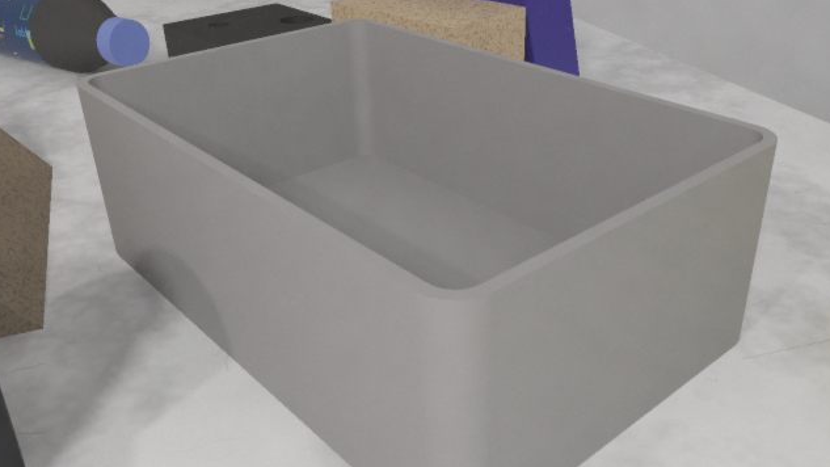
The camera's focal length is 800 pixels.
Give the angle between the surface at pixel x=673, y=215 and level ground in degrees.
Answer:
90
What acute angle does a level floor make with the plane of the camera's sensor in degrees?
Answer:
62
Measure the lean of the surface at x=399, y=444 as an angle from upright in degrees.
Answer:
0
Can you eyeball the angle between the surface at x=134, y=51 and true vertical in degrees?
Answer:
0
